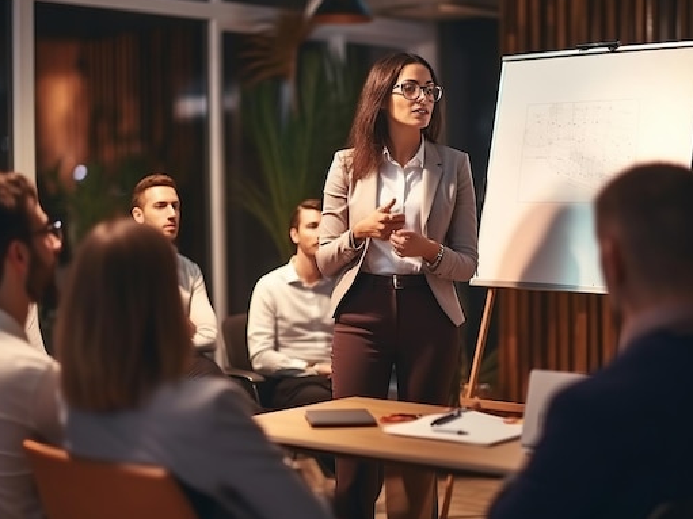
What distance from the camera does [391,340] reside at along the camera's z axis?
403 cm

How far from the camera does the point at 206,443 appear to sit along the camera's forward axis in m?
2.17

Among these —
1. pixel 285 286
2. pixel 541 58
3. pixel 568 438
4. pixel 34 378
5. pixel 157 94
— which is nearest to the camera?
pixel 568 438

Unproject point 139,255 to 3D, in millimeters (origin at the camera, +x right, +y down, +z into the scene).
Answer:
(-370, -7, 2221)

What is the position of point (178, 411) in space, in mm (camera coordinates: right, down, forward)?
(-295, 266, 2186)

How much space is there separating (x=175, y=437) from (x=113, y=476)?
5.1 inches

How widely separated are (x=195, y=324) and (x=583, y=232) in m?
1.88

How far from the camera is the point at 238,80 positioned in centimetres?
713

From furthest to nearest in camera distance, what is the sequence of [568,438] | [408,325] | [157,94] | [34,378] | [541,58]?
[157,94] > [541,58] > [408,325] > [34,378] > [568,438]

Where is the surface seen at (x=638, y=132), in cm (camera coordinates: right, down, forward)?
(104, -46, 446)

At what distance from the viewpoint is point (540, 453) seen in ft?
6.60

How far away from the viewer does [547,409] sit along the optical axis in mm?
2024

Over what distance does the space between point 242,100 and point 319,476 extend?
2.15 metres

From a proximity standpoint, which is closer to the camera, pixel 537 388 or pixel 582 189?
pixel 537 388

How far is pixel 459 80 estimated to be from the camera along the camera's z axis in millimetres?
8068

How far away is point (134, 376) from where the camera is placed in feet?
7.24

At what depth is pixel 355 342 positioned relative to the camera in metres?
4.05

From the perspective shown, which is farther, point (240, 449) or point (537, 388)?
point (537, 388)

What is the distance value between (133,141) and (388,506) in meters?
3.25

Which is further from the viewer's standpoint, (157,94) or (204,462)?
(157,94)

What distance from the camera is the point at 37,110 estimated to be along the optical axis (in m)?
6.29

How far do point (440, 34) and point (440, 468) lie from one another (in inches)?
229

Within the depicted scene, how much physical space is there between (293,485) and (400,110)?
6.89 ft
